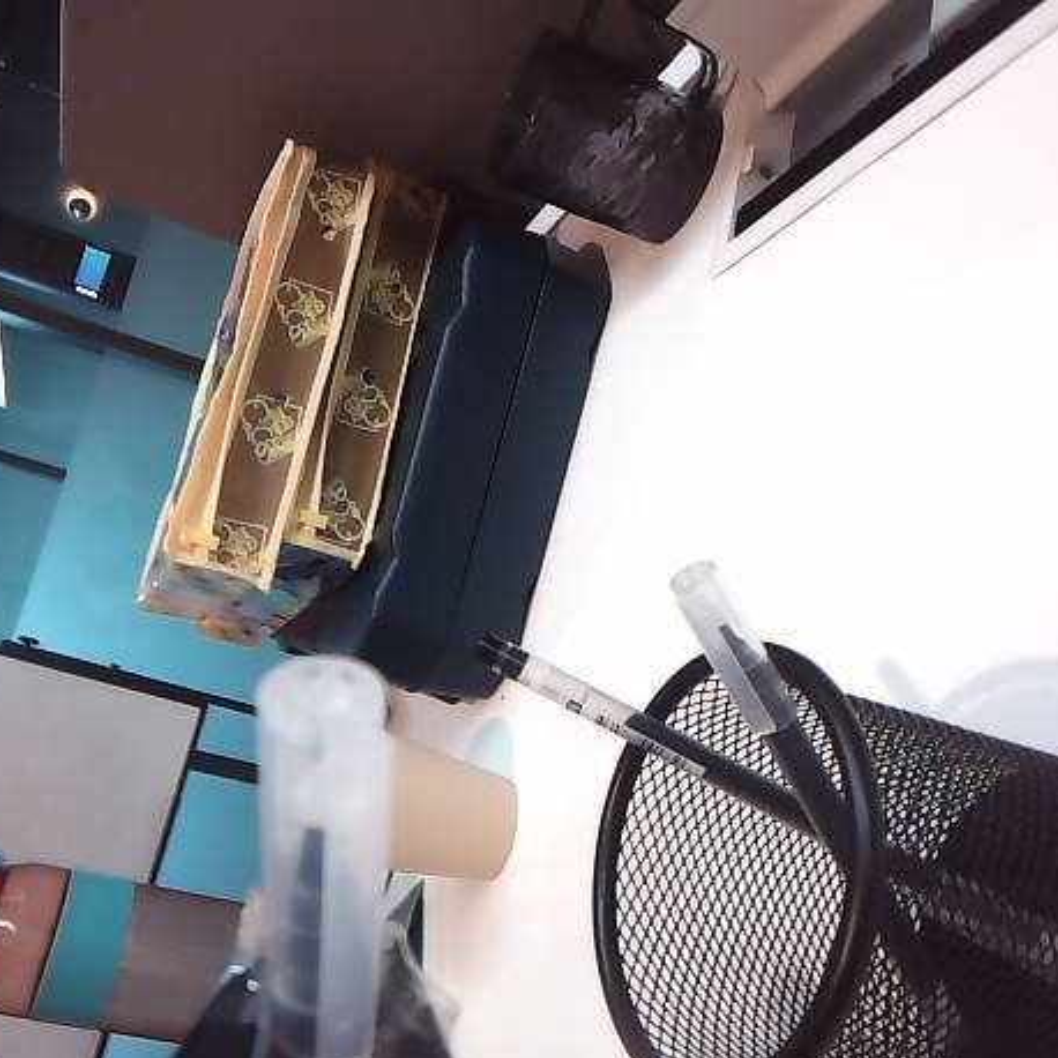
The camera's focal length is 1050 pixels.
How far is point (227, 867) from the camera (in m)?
2.96
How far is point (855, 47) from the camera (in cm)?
44.0
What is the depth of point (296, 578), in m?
0.66
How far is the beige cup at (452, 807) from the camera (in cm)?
51.2
